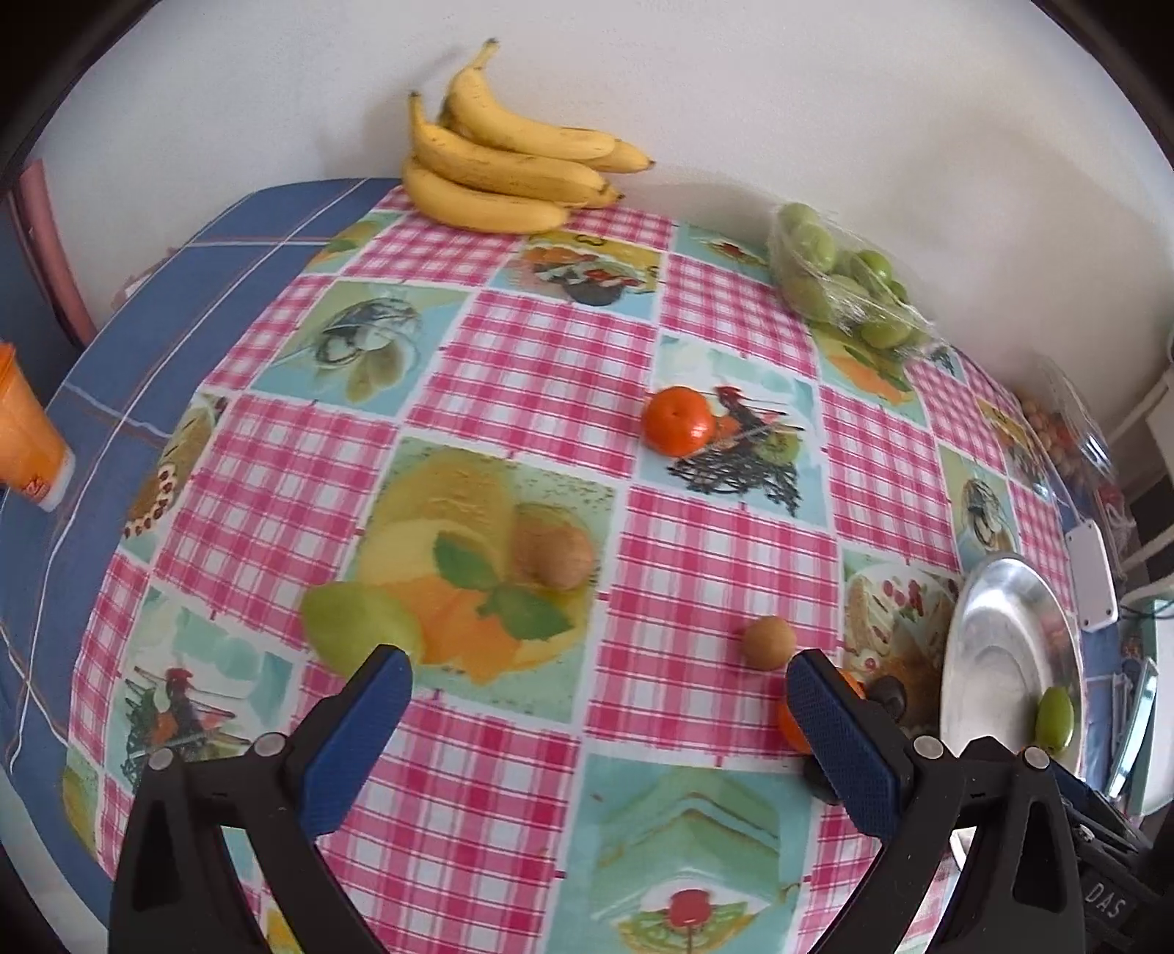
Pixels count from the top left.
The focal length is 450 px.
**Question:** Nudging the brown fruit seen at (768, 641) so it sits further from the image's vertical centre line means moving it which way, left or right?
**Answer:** right

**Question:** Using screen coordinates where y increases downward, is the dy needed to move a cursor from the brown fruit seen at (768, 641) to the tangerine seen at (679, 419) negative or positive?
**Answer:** negative

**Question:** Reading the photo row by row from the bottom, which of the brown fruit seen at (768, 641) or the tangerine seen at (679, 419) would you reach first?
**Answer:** the brown fruit

